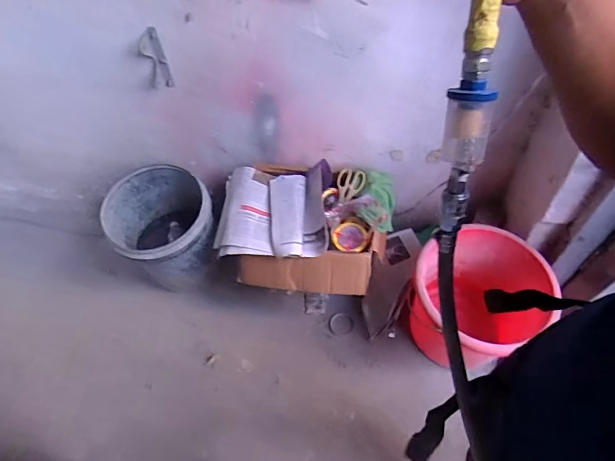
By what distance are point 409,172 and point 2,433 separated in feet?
4.819

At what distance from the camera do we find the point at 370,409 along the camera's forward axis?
1260 millimetres

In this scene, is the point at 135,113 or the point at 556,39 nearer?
the point at 556,39

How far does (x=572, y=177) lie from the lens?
3.171ft

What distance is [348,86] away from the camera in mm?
1110

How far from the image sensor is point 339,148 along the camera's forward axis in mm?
1309

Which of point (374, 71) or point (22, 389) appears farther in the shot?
point (22, 389)

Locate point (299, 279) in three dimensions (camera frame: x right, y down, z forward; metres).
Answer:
(-0.022, 0.139, 1.177)

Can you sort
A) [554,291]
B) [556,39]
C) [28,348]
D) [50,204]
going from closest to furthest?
1. [556,39]
2. [554,291]
3. [28,348]
4. [50,204]

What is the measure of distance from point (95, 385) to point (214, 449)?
448 mm

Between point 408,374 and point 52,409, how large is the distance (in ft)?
3.629

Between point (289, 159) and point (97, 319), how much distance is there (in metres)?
0.843

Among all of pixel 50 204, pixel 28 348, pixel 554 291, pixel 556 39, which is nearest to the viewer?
pixel 556 39

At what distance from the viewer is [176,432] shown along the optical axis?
127.6 cm

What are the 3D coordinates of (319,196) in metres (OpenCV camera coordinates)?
(0.038, -0.101, 1.244)

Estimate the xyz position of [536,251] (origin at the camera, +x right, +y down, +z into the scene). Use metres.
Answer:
(0.668, 0.060, 1.185)

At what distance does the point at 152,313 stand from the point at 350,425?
756 millimetres

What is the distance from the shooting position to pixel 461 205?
34.7 centimetres

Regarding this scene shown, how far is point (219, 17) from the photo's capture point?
3.268ft

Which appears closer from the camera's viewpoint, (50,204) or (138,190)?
(138,190)

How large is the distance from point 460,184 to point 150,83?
1.078 meters

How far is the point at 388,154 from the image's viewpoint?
1317 mm

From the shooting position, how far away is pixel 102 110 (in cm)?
130.6
